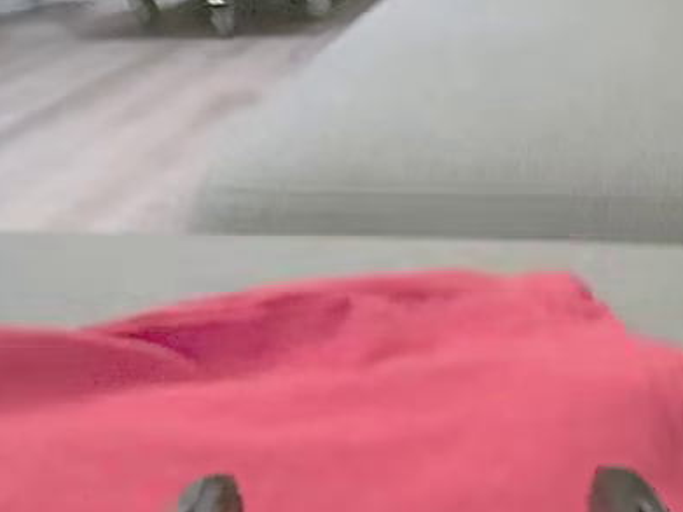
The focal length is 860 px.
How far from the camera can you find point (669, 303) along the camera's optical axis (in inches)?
12.09

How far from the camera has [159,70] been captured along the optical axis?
7.932ft

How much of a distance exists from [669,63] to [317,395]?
0.53 metres

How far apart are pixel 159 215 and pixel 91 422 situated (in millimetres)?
1293

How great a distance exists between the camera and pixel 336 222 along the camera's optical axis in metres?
0.56

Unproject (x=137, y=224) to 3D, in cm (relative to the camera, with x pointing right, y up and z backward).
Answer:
(-32.9, 4.5, -146.0)

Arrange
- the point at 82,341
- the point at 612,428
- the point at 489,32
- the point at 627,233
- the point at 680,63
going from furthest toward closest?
the point at 489,32
the point at 680,63
the point at 627,233
the point at 82,341
the point at 612,428

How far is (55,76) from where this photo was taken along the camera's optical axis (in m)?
2.47

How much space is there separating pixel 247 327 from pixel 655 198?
1.123ft

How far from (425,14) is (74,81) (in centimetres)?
172.4

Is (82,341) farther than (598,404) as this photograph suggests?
Yes

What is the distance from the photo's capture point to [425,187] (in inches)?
21.85

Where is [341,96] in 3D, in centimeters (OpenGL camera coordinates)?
(0.1, 11.4, -67.2)

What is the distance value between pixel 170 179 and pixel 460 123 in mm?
1111

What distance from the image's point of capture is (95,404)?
22.5cm

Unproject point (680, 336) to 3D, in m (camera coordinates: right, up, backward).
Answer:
(0.113, -0.026, -0.280)

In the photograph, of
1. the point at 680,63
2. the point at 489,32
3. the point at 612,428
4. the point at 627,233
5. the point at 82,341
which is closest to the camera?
the point at 612,428

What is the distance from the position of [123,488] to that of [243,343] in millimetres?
70

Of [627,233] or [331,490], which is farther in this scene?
[627,233]

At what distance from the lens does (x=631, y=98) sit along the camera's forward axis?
1.977 feet

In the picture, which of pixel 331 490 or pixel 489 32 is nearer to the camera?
pixel 331 490

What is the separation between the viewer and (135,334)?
24.8 centimetres

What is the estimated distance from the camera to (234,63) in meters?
2.43
